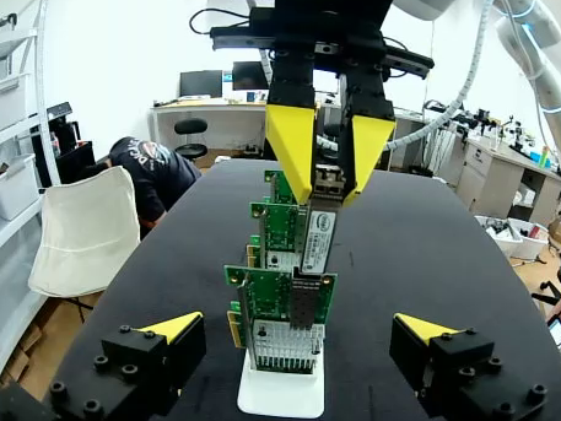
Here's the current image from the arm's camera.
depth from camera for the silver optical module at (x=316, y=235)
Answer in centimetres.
About 12.1 centimetres.
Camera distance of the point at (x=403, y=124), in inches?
About 96.0 inches.
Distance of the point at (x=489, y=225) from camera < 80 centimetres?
Nope.
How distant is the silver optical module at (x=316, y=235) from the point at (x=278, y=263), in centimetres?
About 11.9 centimetres.
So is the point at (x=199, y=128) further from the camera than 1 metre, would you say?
Yep.
